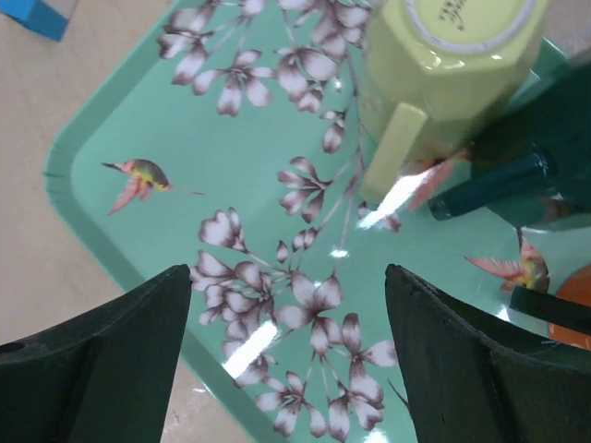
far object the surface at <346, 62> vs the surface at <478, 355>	surface at <346, 62>
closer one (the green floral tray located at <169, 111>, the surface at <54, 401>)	surface at <54, 401>
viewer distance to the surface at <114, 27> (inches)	12.2
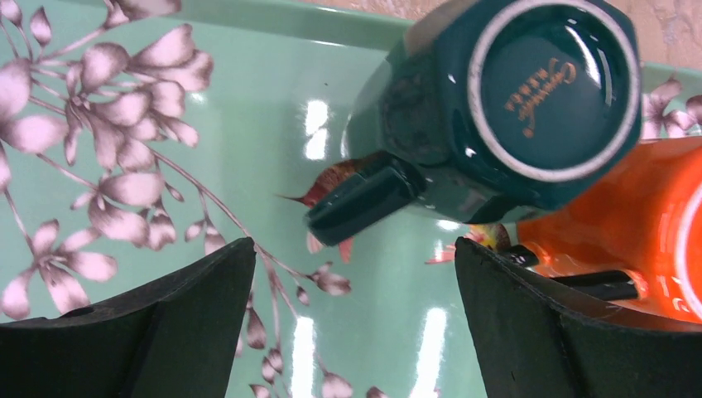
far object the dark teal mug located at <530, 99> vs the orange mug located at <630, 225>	orange mug
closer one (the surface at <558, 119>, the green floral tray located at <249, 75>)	surface at <558, 119>
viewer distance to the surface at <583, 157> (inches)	3.7
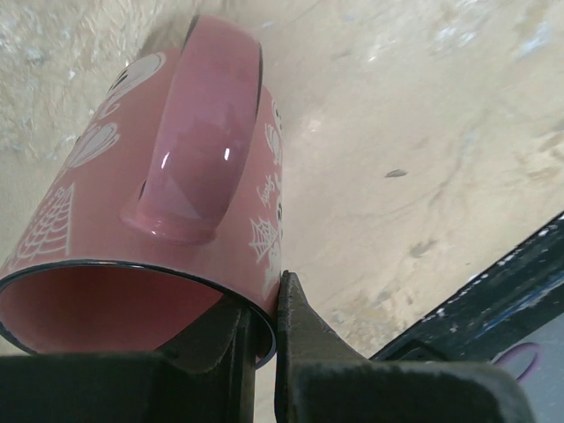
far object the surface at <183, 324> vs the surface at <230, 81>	surface at <183, 324>
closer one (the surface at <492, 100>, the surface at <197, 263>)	surface at <197, 263>
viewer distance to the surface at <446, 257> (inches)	12.3
